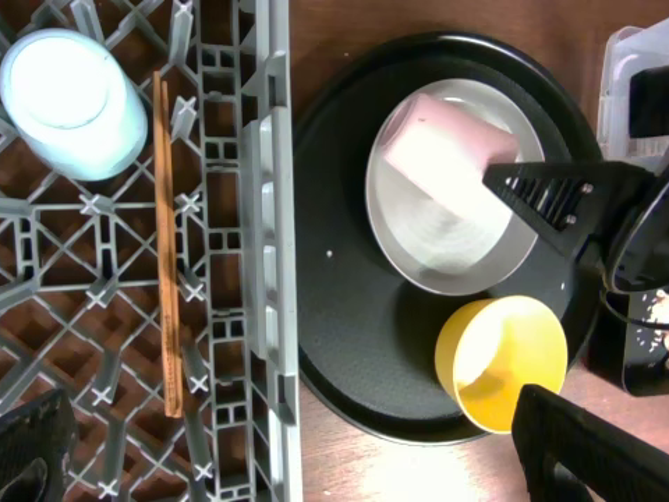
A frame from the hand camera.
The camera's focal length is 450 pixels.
| direct distance the spot at pixel column 273, row 137–the spot at pixel column 357, row 215 (cm) | 14 |
| distance camera to the spot at pixel column 29, row 74 (cm) | 20 |
| distance from camera to the spot at pixel column 555, row 163 (cm) | 31 |
| distance camera to the spot at pixel column 158, row 102 (cm) | 30 |
| point-to-point distance the spot at pixel column 555, row 163–the spot at pixel column 158, row 102 (cm) | 27 |
